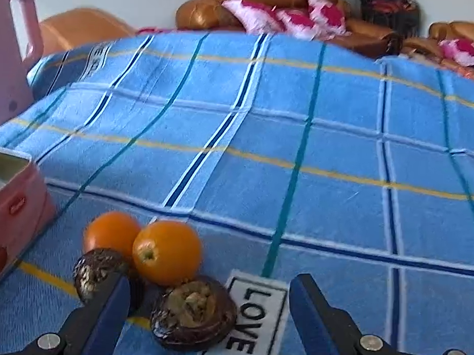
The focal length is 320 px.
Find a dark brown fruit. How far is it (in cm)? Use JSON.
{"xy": [193, 314], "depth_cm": 13.1}
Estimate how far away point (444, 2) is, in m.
2.361
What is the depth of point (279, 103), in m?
0.314
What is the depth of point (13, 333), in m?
0.142
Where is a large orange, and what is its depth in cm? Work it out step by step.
Position in the image: (168, 247)
Edge pixels: (132, 253), (201, 253)
Size in pixels = 201 - 132 = 69 px
Physical size ≈ 3.5 cm
Depth = focal length · physical size / size in pixels = 320 · 3.5 / 69 = 16.2 cm
